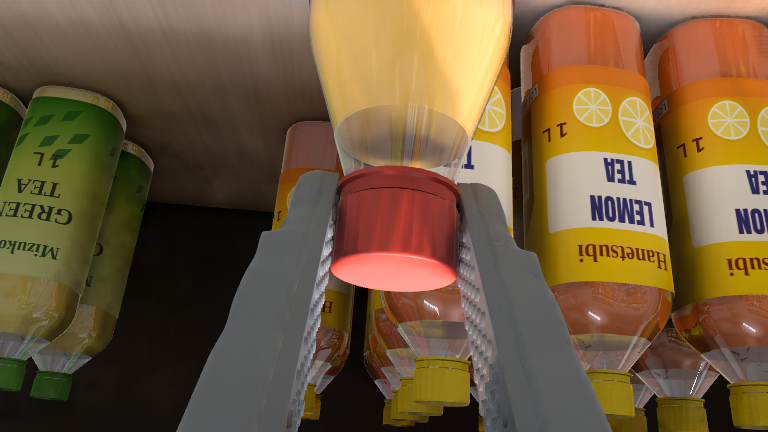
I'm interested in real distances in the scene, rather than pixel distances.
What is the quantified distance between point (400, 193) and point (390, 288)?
3.3 cm

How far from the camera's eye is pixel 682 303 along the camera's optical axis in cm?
34.9

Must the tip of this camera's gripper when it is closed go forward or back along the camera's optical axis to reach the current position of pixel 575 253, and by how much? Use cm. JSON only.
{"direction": "forward", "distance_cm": 15.3}

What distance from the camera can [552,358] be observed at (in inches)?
3.85

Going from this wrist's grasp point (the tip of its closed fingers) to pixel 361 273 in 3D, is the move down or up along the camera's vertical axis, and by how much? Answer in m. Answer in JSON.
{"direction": "down", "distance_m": 0.018}

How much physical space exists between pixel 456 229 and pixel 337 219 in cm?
3.0

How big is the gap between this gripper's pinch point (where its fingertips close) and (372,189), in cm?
2.7

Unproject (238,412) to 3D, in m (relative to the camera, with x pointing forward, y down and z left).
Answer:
(0.081, 0.027, 0.020)

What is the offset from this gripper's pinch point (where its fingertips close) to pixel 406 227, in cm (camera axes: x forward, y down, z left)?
(-3.1, 0.6, -0.2)

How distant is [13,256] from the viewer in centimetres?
45.7

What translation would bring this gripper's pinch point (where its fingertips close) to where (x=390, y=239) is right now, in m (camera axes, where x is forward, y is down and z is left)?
(-0.033, 0.009, 0.002)

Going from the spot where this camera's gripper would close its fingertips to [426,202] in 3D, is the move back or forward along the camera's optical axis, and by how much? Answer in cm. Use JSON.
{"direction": "back", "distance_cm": 2.8}

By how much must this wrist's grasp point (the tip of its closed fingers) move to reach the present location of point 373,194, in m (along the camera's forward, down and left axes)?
(-0.027, -0.002, 0.006)

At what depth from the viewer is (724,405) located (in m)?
0.707

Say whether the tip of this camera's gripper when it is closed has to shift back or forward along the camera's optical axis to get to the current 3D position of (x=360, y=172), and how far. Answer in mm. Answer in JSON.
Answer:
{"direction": "back", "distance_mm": 23}

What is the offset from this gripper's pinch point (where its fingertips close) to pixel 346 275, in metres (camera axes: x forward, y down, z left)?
(-0.016, 0.019, 0.013)

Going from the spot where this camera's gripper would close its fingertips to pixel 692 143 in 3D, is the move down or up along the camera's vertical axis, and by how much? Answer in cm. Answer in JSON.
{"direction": "up", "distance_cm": 4.1}

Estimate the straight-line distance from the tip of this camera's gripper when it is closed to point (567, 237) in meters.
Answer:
0.187

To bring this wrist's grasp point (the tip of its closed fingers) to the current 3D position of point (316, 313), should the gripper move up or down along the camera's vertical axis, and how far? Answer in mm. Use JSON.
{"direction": "down", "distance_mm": 22}
